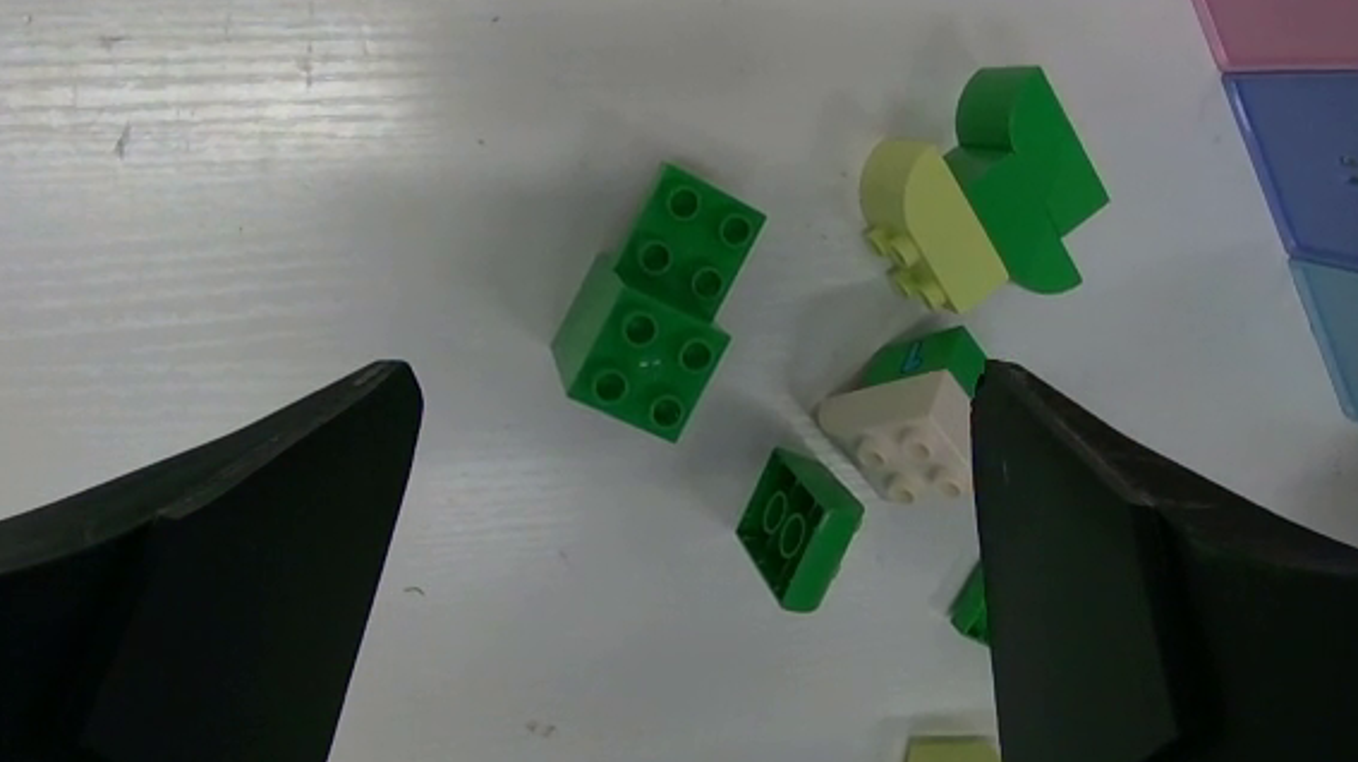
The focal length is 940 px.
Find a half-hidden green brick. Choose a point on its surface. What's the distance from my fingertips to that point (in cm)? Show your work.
Where the fingertips would meet: pixel (660, 390), depth ≈ 14.9 cm
Half-hidden green brick: pixel (638, 360), depth ≈ 23.2 cm
Ahead = object depth - fingertip depth = 23.2 - 14.9 = 8.3 cm
Right of the fingertips ≈ -0.9 cm
Down from the fingertips ≈ 0.2 cm
Total distance = sqrt(ahead^2 + right^2 + down^2) = sqrt(8.3^2 + (-0.9)^2 + 0.2^2) = 8.4 cm
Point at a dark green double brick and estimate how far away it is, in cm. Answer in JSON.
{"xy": [803, 516], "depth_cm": 27.3}
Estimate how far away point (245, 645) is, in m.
0.10
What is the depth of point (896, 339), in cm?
30.3
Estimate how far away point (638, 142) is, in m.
0.27
